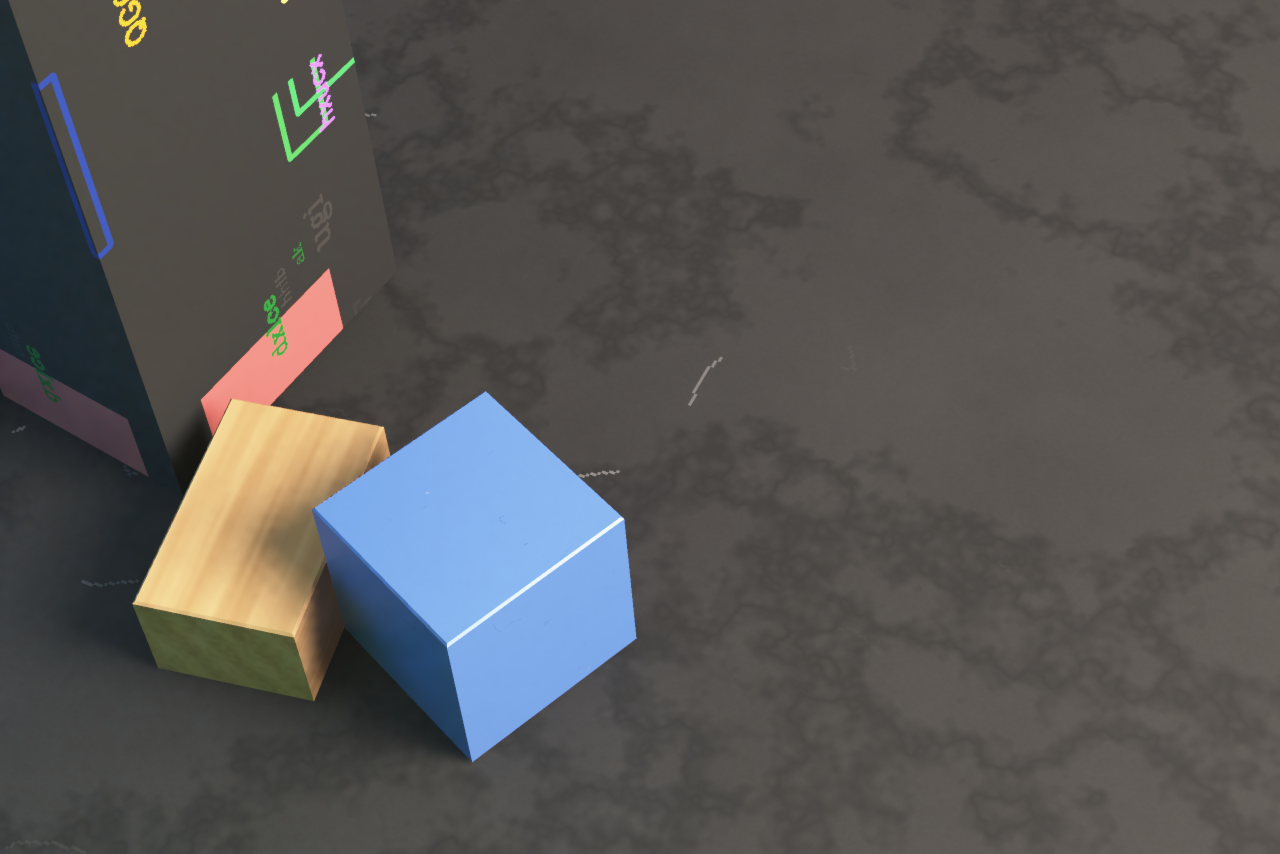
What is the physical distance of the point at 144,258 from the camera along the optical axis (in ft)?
1.459

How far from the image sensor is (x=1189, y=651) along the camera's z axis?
0.456m

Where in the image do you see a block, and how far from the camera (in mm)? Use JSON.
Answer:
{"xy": [255, 552], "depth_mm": 453}

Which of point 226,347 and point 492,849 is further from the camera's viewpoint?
point 226,347

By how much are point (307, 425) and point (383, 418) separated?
0.033m

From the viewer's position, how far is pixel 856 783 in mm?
442

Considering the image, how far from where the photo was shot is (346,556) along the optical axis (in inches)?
17.18

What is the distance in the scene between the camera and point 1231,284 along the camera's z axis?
20.19 inches

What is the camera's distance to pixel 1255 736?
0.443 m

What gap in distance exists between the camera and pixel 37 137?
412 mm

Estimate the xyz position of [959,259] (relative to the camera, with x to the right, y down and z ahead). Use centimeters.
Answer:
(7.1, -3.7, 52.2)

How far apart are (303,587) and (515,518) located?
0.046 meters

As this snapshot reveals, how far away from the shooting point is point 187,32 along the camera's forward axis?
16.79 inches

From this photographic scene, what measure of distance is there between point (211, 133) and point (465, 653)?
11.2cm

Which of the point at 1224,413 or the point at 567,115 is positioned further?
the point at 567,115

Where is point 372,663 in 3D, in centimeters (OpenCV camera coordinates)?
(-5.3, 4.7, 46.4)

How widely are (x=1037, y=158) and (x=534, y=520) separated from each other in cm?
17.4

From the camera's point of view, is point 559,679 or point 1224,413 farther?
point 1224,413
